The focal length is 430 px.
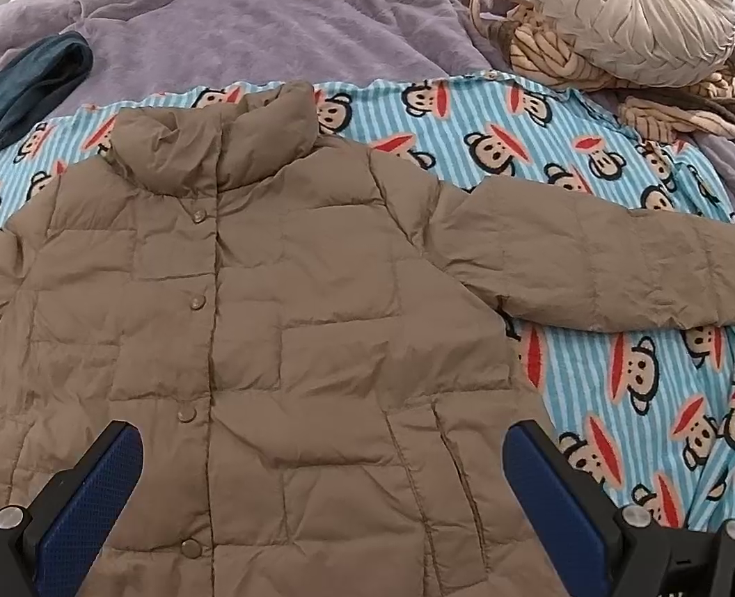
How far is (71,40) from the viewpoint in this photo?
18.64 inches

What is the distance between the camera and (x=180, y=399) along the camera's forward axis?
0.29 metres

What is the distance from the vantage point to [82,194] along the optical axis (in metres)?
0.36

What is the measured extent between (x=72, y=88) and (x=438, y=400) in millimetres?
692

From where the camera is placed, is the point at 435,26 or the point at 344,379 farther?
the point at 435,26

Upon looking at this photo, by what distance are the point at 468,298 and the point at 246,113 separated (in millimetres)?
307

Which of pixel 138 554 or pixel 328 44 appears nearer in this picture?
pixel 138 554

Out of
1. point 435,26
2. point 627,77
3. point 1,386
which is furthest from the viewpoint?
point 435,26

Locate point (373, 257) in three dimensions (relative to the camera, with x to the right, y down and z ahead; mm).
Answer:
(5, -36, 366)

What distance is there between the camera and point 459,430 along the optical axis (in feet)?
0.98

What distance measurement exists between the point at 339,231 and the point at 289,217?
0.05 meters

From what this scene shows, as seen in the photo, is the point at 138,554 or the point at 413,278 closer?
the point at 138,554

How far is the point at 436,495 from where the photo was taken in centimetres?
27.1

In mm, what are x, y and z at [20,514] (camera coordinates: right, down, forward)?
(-71, 46, 57)

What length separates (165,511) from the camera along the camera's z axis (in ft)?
0.80

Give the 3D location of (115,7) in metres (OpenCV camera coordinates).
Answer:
(-0.471, -0.577, 0.567)

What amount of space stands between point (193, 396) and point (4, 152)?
0.53 m

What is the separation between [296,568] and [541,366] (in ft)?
0.85

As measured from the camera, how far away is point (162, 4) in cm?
62.1

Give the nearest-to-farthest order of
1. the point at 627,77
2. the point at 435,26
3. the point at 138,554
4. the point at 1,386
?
the point at 138,554 → the point at 1,386 → the point at 627,77 → the point at 435,26

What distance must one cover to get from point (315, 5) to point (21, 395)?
2.406 feet

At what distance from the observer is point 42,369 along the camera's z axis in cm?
28.5

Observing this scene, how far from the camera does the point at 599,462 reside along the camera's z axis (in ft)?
1.04
